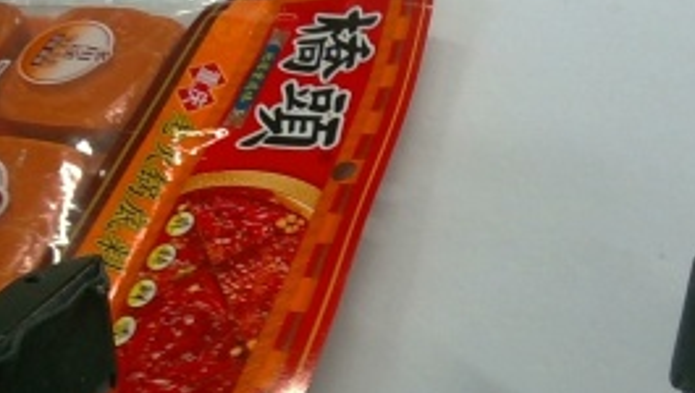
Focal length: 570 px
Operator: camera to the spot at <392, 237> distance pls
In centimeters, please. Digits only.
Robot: 16.9
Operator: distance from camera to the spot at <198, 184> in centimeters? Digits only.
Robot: 17.5
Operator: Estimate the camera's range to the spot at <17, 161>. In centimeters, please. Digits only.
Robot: 18.2
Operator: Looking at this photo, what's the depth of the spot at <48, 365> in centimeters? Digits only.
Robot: 6.9
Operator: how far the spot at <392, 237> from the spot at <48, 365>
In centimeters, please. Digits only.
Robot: 11.2
